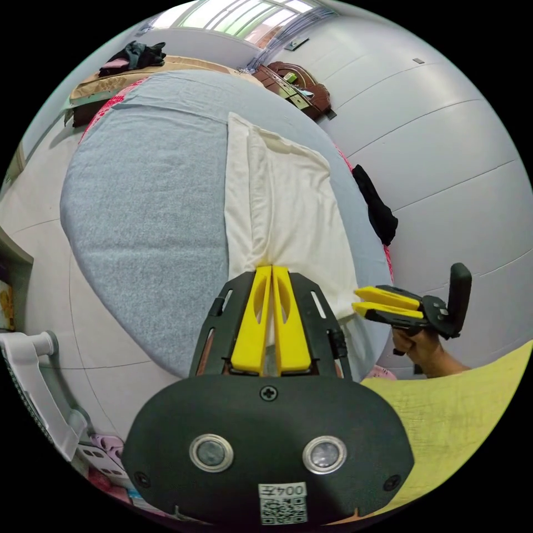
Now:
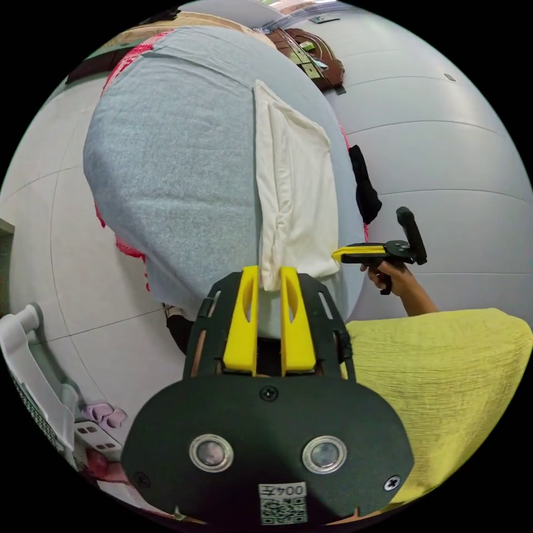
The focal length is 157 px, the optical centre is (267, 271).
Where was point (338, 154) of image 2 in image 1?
[340, 177]
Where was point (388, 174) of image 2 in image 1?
[397, 186]
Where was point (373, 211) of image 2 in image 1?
[391, 229]
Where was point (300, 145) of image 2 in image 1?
[286, 170]
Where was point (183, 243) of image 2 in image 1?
[131, 296]
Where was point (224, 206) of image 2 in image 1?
[181, 251]
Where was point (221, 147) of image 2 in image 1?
[182, 185]
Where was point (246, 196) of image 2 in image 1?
[213, 235]
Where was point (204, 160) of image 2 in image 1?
[159, 202]
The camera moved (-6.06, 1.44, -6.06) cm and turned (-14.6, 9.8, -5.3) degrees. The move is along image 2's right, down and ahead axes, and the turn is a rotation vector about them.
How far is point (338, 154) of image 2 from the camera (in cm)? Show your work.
Match in image 1: (340, 177)
Lens distortion: too large to triangulate
Depth by eye ≈ 59.7 cm
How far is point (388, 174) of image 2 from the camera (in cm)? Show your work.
Match in image 1: (397, 186)
Lens distortion: too large to triangulate
Depth by eye ≈ 84.0 cm
